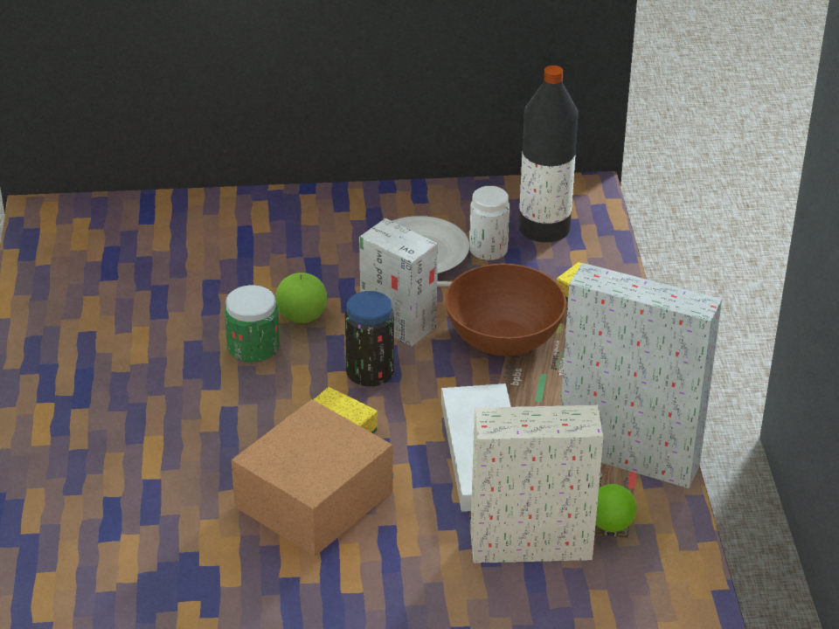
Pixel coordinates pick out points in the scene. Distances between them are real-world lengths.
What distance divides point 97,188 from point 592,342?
1.07 m

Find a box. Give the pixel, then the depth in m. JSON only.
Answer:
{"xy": [402, 276], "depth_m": 2.941}

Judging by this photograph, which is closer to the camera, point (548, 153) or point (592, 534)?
point (592, 534)

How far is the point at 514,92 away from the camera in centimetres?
328.1

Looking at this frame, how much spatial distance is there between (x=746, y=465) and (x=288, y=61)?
1274 mm

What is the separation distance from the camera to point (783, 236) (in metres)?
4.40

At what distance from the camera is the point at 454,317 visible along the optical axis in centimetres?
301.3

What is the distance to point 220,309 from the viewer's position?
3084 millimetres

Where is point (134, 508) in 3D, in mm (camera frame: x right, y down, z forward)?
(-406, 277, 2726)

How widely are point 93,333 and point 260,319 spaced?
0.967ft

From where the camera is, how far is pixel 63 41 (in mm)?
3150

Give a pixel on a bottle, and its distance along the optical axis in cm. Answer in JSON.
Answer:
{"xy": [548, 161], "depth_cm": 313.0}

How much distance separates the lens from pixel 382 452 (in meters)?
2.69

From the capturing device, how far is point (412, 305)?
2.96m

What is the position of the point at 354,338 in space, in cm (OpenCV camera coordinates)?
(-9.8, 3.6, 288.1)

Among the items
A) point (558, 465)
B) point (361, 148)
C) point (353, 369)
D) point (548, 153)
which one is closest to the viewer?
point (558, 465)

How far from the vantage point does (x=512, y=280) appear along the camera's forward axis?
3068 millimetres

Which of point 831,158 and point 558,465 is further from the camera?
point 831,158

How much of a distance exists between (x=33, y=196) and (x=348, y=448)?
3.090 feet
